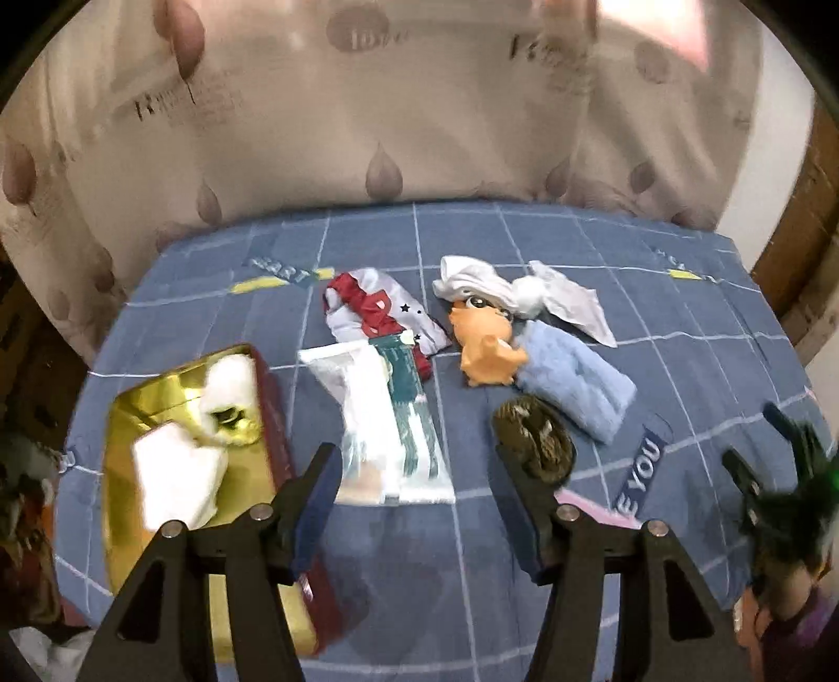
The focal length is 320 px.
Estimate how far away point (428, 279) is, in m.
0.349
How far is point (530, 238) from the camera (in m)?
0.396
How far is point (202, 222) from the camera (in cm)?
42.2
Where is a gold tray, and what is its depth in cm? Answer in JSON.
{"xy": [170, 396], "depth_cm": 24.6}
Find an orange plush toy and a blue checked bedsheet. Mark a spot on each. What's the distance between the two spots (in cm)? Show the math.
Orange plush toy: at (482, 325), depth ≈ 25.3 cm
Blue checked bedsheet: at (435, 597), depth ≈ 17.2 cm
Offset across the image ≈ 19.0 cm
Depth offset = 25.3 - 17.2 = 8.1 cm
Distance = sqrt(offset across the image^2 + depth offset^2) = sqrt(19.0^2 + 8.1^2) = 20.7 cm
